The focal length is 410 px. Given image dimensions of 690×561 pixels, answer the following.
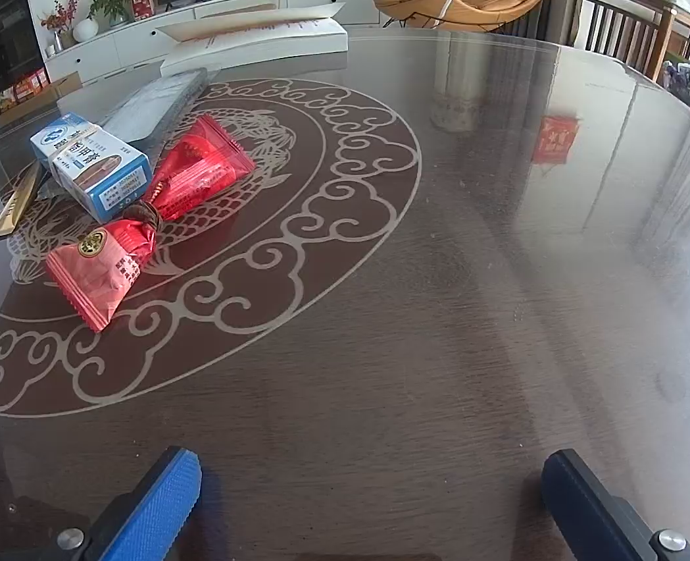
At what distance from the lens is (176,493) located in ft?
0.294

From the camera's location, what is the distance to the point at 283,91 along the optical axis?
1.032 ft

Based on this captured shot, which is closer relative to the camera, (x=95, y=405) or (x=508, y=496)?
(x=508, y=496)

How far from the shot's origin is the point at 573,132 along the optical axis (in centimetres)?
26.5

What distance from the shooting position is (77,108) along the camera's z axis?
0.389 metres

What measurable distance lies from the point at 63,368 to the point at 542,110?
36.6cm

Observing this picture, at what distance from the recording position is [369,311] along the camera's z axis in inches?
5.90

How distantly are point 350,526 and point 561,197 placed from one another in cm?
19.6

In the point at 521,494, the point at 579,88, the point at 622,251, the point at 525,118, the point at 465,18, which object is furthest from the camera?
the point at 465,18

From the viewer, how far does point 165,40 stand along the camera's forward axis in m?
2.271

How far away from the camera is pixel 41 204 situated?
9.23 inches

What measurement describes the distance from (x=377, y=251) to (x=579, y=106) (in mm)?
293

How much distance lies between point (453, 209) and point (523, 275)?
0.050 metres

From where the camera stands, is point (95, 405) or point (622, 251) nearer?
point (95, 405)

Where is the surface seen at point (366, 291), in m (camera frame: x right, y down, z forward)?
(0.008, 0.004, 0.156)

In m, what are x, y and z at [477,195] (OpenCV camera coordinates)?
(0.068, -0.046, 0.200)

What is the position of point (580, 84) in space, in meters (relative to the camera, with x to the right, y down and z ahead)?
(0.258, -0.233, 0.365)

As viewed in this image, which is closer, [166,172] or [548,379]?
[548,379]

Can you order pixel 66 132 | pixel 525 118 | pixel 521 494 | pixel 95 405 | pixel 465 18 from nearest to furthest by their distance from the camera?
pixel 521 494 < pixel 95 405 < pixel 66 132 < pixel 525 118 < pixel 465 18

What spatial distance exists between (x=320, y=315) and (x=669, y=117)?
19.14 inches

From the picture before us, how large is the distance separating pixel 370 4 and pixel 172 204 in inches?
113.44

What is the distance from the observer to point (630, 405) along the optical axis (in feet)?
0.378

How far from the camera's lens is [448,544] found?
0.092m
